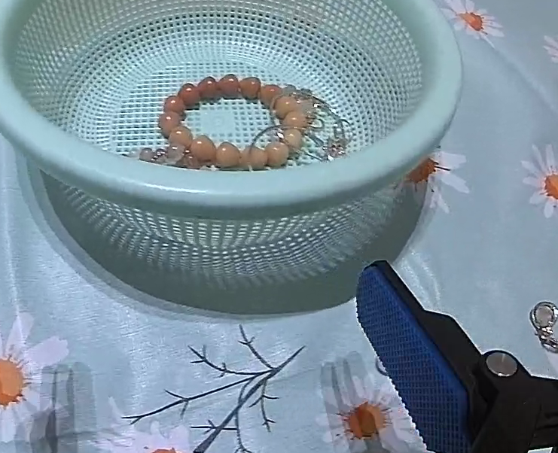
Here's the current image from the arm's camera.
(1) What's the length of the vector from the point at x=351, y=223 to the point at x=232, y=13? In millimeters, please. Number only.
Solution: 154
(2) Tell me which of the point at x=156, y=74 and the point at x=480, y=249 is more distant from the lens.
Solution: point at x=156, y=74
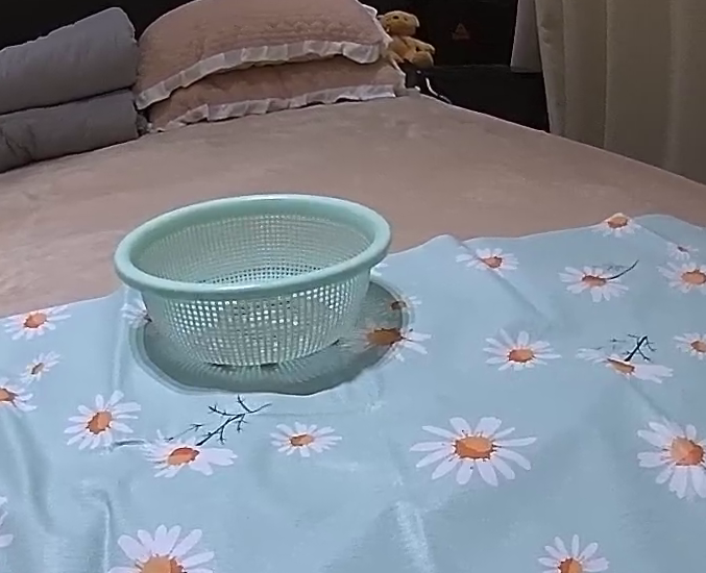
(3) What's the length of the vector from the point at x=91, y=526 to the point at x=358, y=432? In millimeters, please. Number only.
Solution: 164
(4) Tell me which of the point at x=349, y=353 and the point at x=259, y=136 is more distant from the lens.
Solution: point at x=259, y=136
